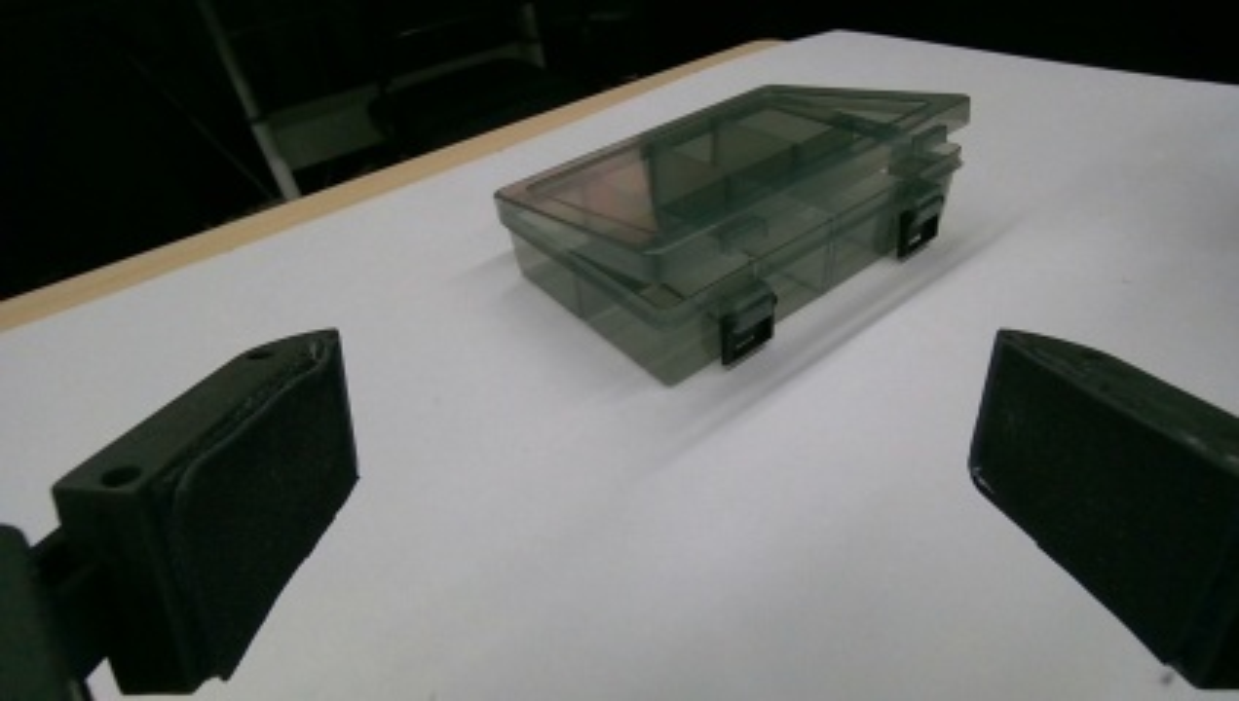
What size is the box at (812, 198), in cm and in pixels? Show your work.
Real size ≈ 21.5 cm
Edges: (555, 300), (955, 143)
Size in pixels = √((955 - 555)² + (300 - 143)²) = 430 px
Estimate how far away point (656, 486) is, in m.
0.225
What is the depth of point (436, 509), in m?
0.229
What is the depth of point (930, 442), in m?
0.227
